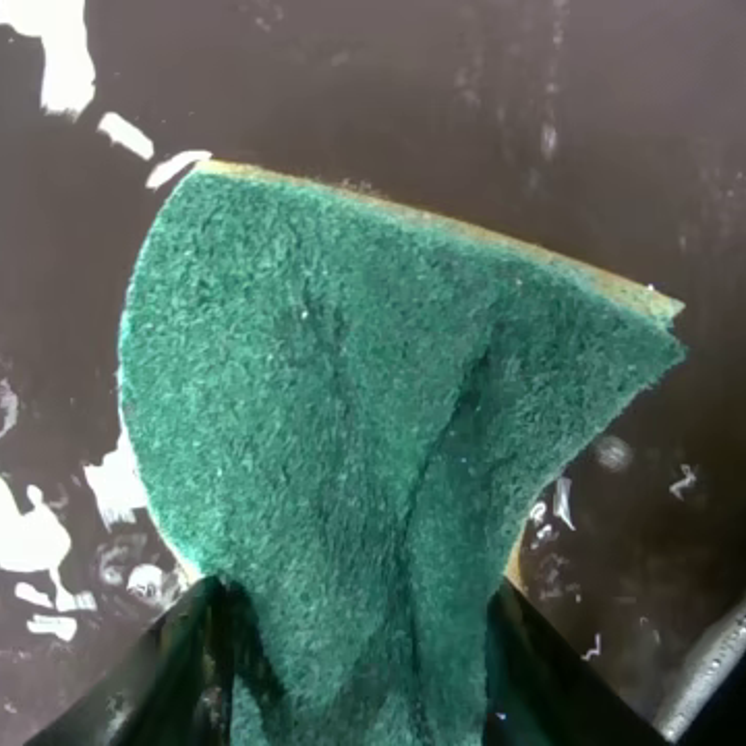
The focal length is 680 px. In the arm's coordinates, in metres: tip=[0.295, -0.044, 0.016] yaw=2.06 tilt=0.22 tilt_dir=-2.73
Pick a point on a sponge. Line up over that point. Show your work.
Sponge: pixel (378, 456)
Going straight down, the gripper lands at: (348, 612)
Error right in the picture: about 0.003 m
Error up in the picture: about 0.025 m
Picture right, in the arm's axes = (cos(yaw), sin(yaw)) = (cos(2.06), sin(2.06)) = (-0.470, 0.883)
Picture up, in the arm's axes = (-sin(yaw), cos(yaw)) = (-0.883, -0.470)
Move = error right * picture right + error up * picture up = 0.003 * (-0.470, 0.883) + 0.025 * (-0.883, -0.470) = (-0.023, -0.009) m
New position = tip + move = (0.295, -0.044) + (-0.023, -0.009) = (0.272, -0.053) m
Distance to move = sqrt((-0.023)^2 + (-0.009)^2) = 0.025 m
Lined up already (within 0.02 m)? 0.025 >= 0.02, so no
